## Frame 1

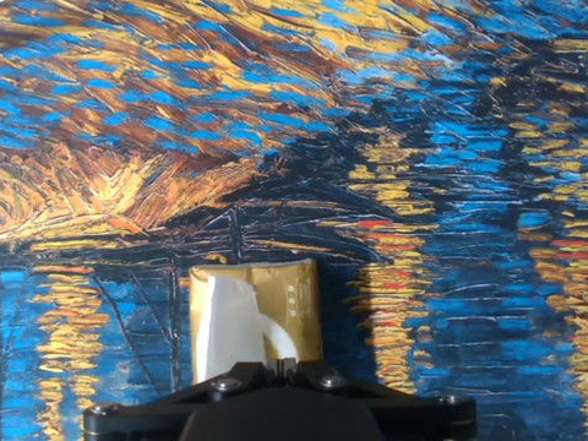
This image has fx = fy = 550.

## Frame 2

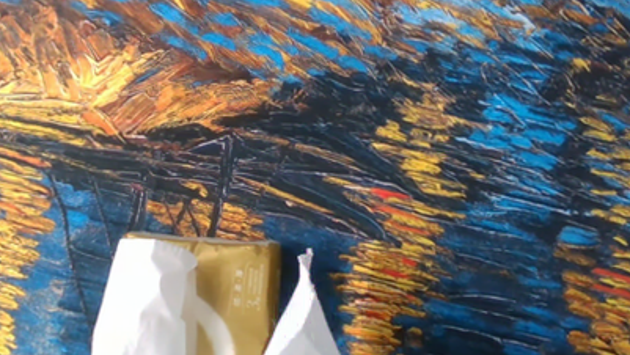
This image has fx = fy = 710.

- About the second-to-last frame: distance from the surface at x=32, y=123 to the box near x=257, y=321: 239 mm
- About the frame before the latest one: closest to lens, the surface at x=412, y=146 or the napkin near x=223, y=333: the napkin near x=223, y=333
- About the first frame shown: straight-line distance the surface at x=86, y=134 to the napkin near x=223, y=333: 201 mm
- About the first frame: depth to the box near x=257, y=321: 343 mm
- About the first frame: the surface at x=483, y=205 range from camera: 397 mm
